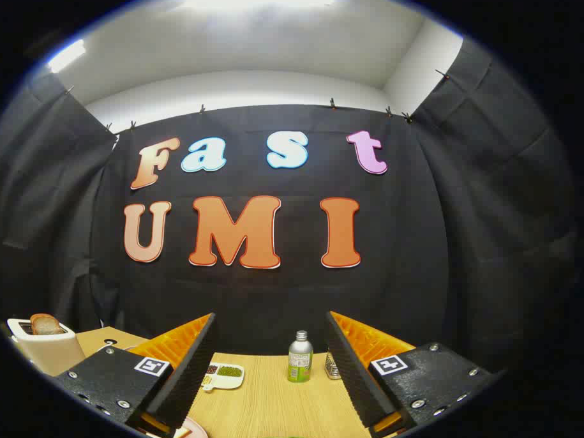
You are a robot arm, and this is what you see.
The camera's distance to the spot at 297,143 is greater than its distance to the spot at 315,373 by 51.0 cm.
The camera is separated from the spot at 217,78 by 132.6 cm.
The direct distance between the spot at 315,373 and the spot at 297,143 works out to 104.7 cm.
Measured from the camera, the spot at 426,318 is 65.7 cm away.
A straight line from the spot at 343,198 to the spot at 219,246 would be 54.5 cm long.
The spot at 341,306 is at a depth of 70.3 cm.
